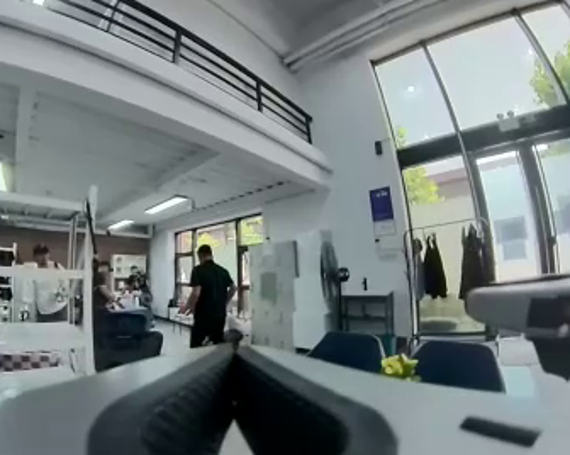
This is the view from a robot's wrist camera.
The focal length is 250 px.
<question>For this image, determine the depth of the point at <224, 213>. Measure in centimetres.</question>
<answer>522.6 cm</answer>
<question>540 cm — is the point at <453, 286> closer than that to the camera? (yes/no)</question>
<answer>yes</answer>
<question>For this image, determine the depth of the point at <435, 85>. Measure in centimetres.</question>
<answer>344.3 cm</answer>
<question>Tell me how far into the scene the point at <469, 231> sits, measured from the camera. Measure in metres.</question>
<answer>2.763 m</answer>
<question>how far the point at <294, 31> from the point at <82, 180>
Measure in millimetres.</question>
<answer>4788 mm</answer>
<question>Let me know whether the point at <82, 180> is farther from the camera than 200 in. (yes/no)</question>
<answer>no</answer>
